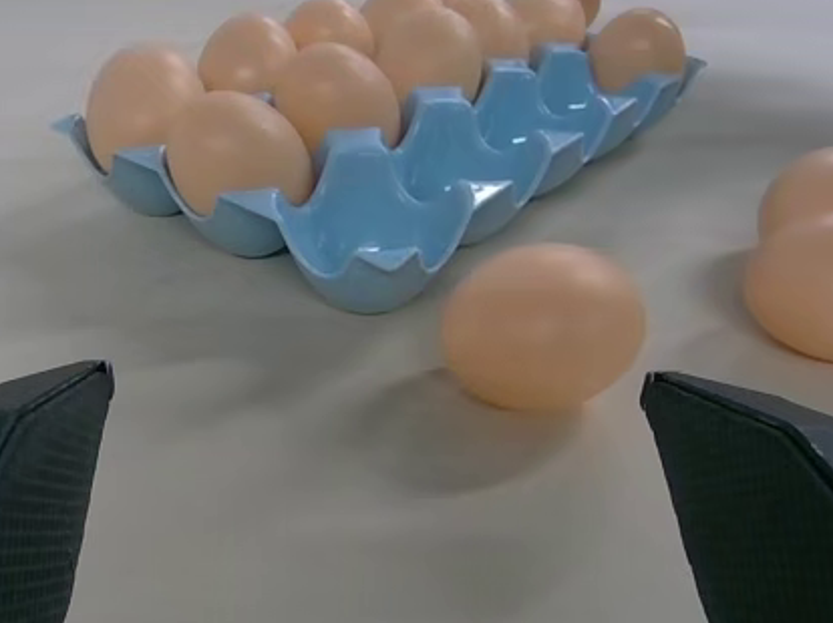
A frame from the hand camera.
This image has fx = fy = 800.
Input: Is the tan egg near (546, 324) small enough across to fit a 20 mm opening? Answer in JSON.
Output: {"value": false}
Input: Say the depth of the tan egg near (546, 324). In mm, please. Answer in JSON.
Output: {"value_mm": 176}
